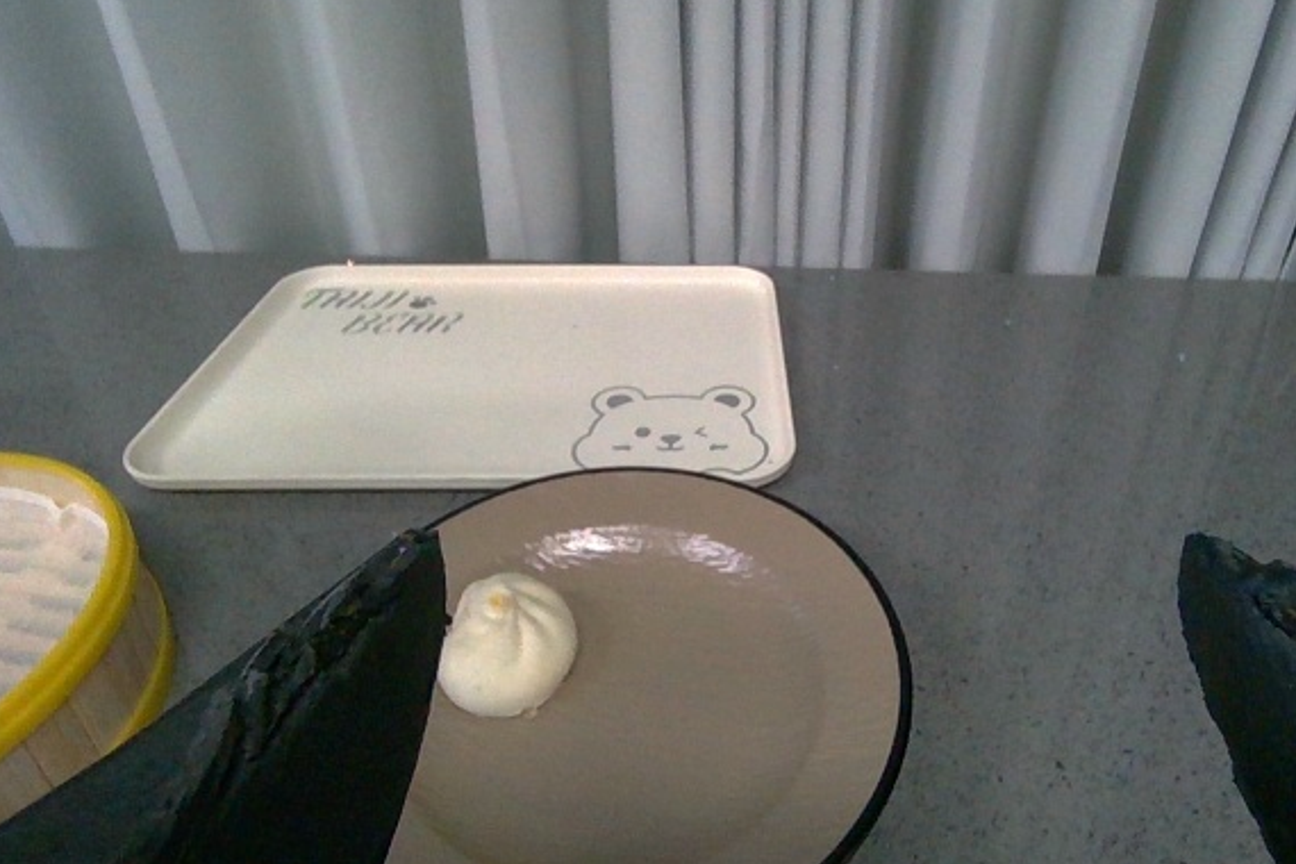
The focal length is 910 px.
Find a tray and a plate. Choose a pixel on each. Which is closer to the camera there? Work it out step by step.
Tray: pixel (367, 378), depth ≈ 58.9 cm
Plate: pixel (715, 744), depth ≈ 33.9 cm
Compare the depths: 33.9 < 58.9
Closer to the camera: plate
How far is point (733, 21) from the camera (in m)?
0.637
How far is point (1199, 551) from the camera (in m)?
0.097
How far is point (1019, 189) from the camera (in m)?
0.731
